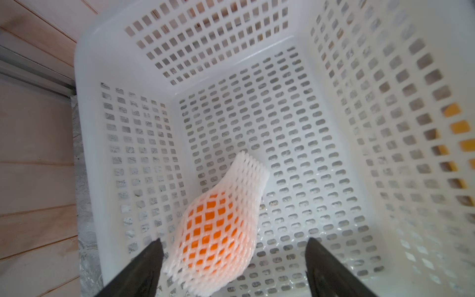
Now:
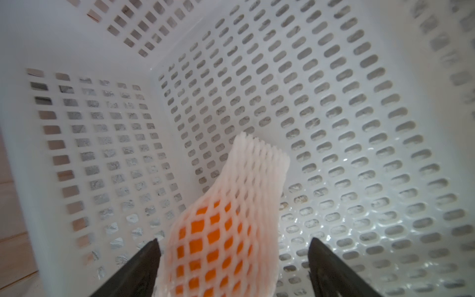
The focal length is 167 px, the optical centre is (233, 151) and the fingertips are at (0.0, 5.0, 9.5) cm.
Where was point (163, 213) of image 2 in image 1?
[173, 202]
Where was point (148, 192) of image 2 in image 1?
[164, 184]
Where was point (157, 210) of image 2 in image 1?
[169, 199]
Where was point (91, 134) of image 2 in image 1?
[133, 134]
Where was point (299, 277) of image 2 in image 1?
[267, 261]
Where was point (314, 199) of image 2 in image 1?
[282, 203]
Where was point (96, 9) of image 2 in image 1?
[153, 52]
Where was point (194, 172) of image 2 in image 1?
[197, 176]
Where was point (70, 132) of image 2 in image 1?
[121, 131]
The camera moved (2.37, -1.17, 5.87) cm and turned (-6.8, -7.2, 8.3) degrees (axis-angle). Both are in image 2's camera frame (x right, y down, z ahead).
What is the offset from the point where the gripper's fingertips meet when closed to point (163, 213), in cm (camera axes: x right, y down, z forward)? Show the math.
In image 1: (173, 202)
Lens distortion: small
Corrected for the turn = (173, 202) rotated by (6.8, 7.2, -8.3) degrees = (203, 186)
Parallax in x = 203 − 163 = 40 px
Pixels from centre = 203 − 233 = -30 px
Depth = (focal length × move right − pixels from centre × move ahead) ÷ parallax = (167 × 2.37 − (-30) × 5.87) ÷ 40 = (395.79 − (-176.1)) ÷ 40 = 571.89 ÷ 40 = 14.3 cm
Right of the camera ≈ -6.0 cm
Down from the camera ≈ 4.9 cm
Offset = (right, down, depth) − fingertips = (-6.0, 4.9, 14.3) − (0.0, 5.0, 9.5) = (-6.0, -0.1, 4.8) cm
Between the fingers? no
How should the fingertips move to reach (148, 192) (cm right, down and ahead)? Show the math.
In image 1: (164, 184)
Lens distortion: small
Corrected for the turn = (164, 184) rotated by (6.8, 7.2, -8.3) degrees = (192, 170)
Parallax in x = 192 − 148 = 44 px
Pixels from centre = 192 − 233 = -41 px
Depth = (focal length × move right − pixels from centre × move ahead) ÷ parallax = (167 × 2.37 − (-41) × 5.87) ÷ 44 = (395.79 − (-240.67)) ÷ 44 = 636.46 ÷ 44 = 14.5 cm
Right of the camera ≈ -7.4 cm
Down from the camera ≈ 3.3 cm
Offset = (right, down, depth) − fingertips = (-7.4, 3.3, 14.5) − (0.0, 5.0, 9.5) = (-7.4, -1.7, 5.0) cm
Between the fingers? no
